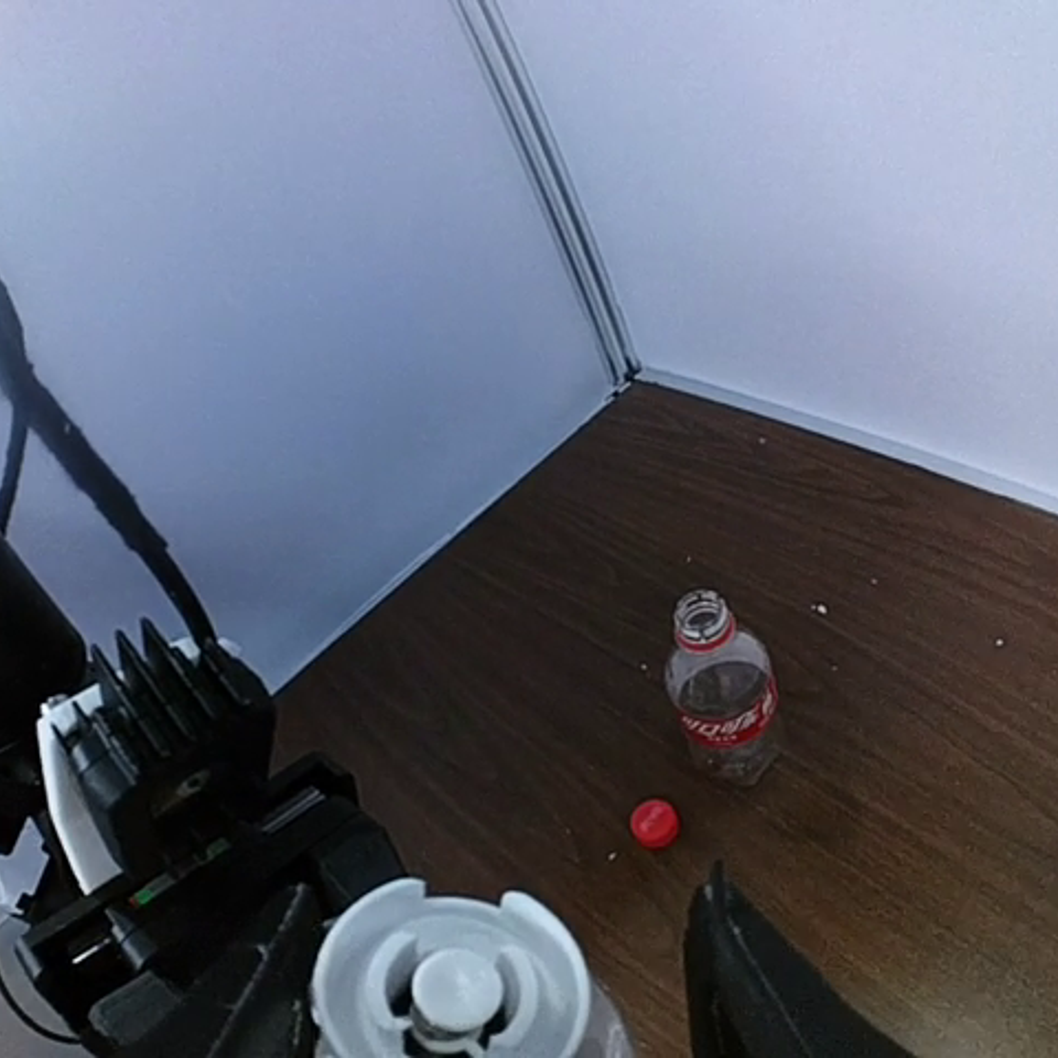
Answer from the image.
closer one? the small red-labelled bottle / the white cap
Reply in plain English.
It's the white cap.
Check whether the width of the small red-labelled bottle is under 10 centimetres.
Yes.
